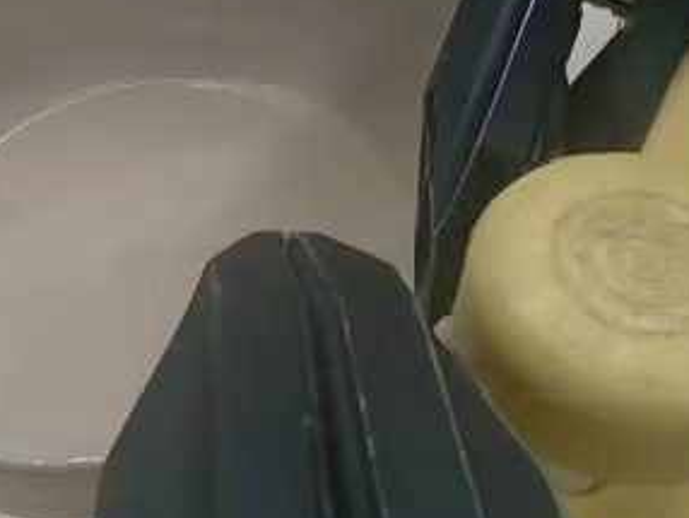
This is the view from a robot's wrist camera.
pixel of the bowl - (8, 227)
